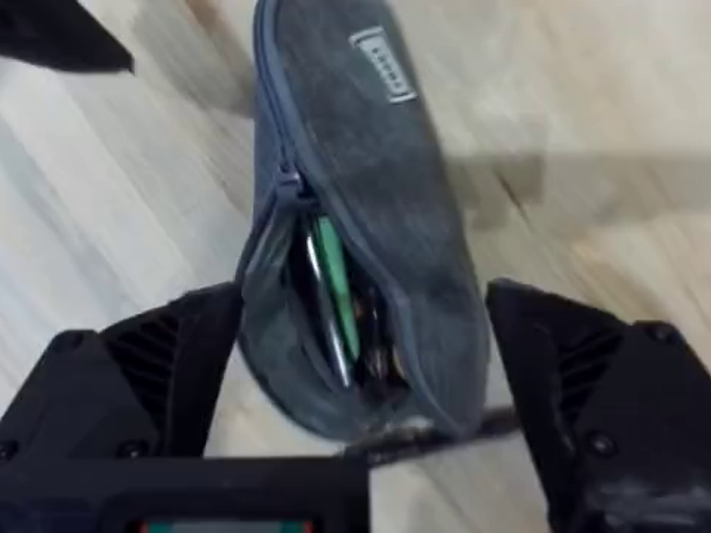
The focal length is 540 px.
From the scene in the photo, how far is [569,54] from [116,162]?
0.868ft

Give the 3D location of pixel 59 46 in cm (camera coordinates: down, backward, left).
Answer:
(-6.7, -16.6, 9.0)

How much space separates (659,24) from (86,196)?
335 mm

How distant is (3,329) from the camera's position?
1.206 feet

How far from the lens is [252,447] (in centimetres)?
35.2

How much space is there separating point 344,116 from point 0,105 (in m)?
0.24

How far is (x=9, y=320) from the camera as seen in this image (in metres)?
0.36

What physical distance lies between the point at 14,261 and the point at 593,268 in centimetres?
35.8

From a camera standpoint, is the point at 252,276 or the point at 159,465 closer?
the point at 159,465

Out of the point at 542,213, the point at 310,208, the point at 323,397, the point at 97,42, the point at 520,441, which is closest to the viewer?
the point at 97,42

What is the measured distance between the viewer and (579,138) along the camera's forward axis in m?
0.28

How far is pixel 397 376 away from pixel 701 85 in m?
0.21

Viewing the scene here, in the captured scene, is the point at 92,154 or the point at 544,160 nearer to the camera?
the point at 544,160

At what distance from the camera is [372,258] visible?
225 mm

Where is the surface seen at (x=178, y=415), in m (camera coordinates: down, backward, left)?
(0.043, -0.156, 0.051)

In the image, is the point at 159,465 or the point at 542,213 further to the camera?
the point at 542,213

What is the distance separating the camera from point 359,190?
22.5 cm

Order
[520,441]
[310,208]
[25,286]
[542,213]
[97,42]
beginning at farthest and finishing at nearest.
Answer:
[25,286] → [520,441] → [542,213] → [310,208] → [97,42]

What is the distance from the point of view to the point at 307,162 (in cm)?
21.3

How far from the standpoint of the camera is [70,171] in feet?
1.10

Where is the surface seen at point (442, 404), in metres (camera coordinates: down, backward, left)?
(0.061, -0.240, -0.038)

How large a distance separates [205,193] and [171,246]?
0.04 m

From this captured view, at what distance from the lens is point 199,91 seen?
1.023ft
